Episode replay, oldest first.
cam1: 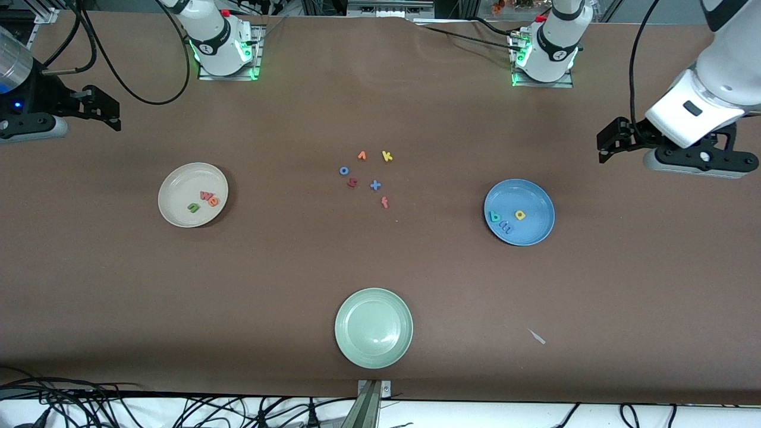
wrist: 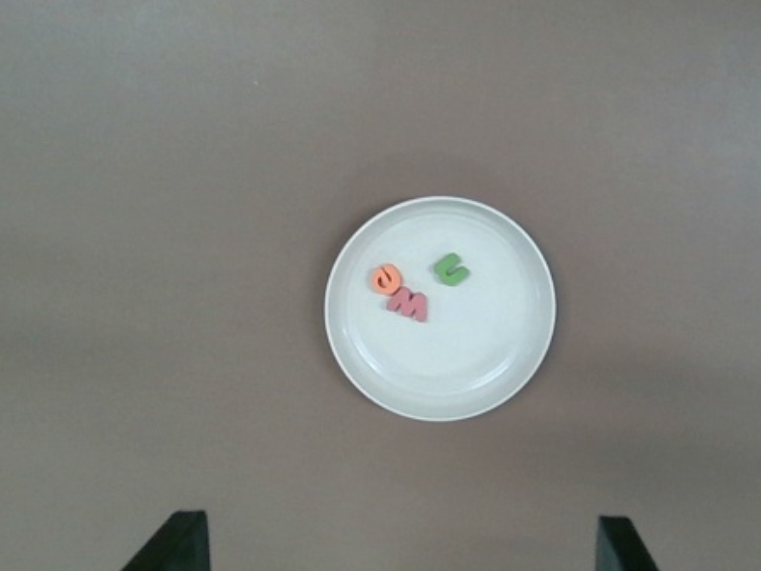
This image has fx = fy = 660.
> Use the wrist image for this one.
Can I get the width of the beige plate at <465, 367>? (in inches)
approx. 7.8 inches
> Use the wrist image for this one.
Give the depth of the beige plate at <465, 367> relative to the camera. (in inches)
approx. 23.5 inches
